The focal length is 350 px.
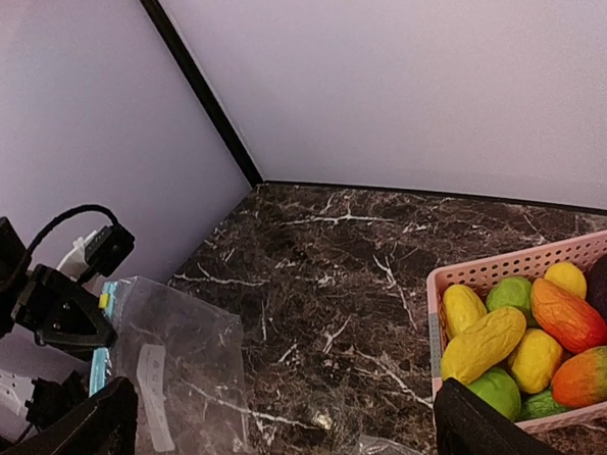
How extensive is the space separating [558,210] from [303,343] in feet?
1.556

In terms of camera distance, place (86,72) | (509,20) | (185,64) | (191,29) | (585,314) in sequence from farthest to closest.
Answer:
(185,64), (191,29), (86,72), (509,20), (585,314)

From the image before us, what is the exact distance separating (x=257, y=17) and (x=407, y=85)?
1.070ft

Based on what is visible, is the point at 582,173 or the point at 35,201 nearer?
the point at 582,173

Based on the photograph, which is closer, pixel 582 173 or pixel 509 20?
pixel 509 20

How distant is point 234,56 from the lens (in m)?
0.722

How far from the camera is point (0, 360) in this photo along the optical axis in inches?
20.71

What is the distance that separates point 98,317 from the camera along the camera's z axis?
26.4 centimetres

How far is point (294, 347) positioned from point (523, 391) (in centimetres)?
33.3

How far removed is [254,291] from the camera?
0.645m

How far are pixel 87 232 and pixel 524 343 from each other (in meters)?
0.808

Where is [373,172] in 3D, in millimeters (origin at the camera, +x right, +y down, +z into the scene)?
(152, -117, 740)

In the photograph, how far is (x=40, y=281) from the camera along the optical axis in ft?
0.861

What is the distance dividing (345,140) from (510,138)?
342 mm

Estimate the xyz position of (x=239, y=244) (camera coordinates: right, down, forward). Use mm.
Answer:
(-146, 38, 785)

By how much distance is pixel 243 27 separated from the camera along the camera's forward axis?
2.107 feet

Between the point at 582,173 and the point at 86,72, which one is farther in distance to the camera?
the point at 86,72

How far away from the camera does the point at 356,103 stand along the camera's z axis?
2.092 ft

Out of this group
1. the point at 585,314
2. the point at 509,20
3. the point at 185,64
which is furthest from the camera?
the point at 185,64

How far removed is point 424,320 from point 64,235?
2.342 ft

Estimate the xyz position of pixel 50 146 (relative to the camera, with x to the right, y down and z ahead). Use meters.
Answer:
(-0.531, -0.172, 0.588)

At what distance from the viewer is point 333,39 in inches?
22.16

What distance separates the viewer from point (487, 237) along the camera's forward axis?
513 mm
